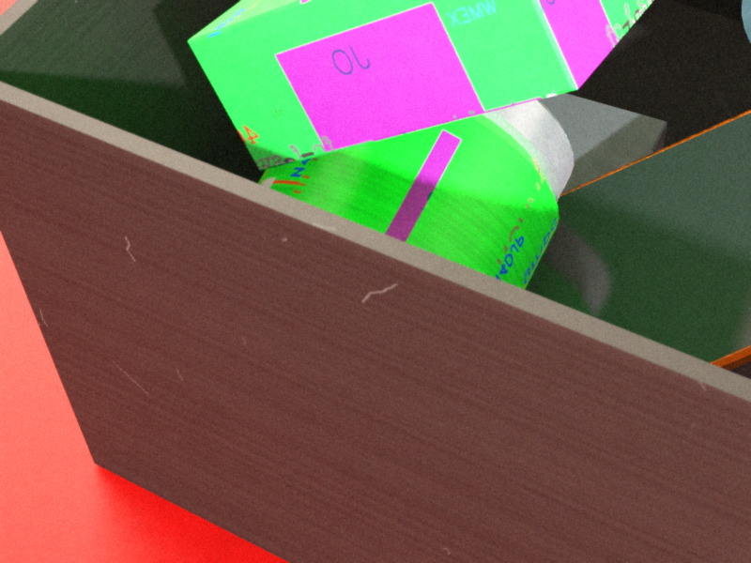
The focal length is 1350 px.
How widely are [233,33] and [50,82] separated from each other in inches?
2.19

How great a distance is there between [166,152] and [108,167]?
18mm

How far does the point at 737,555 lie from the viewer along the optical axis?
0.280 metres

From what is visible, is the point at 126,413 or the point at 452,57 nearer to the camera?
the point at 452,57

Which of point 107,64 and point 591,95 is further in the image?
point 591,95

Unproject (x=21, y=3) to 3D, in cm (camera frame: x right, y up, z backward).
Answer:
(-8.5, 6.7, -32.3)

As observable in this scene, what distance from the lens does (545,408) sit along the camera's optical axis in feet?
0.912

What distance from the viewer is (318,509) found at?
374 millimetres

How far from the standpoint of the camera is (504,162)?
37.0cm

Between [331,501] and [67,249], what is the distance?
9.8 centimetres

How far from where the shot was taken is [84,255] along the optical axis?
0.336 m

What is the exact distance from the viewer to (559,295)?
423mm

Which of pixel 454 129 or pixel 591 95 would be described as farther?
pixel 591 95

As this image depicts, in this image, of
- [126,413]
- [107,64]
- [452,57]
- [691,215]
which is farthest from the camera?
[691,215]

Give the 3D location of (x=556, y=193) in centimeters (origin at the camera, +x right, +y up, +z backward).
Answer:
(5.4, 2.6, -40.0)

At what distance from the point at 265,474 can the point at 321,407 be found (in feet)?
0.179

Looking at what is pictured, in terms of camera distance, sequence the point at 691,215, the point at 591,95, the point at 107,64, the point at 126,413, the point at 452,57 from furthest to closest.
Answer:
the point at 591,95 → the point at 691,215 → the point at 126,413 → the point at 107,64 → the point at 452,57

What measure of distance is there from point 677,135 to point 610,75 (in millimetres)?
41

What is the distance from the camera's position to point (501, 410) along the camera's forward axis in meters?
0.287

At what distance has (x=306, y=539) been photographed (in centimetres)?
39.4

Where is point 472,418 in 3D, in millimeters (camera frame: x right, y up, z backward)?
(21, -30, -296)

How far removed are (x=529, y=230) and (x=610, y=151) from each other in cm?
9.6

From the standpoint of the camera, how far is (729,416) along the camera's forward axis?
248 millimetres
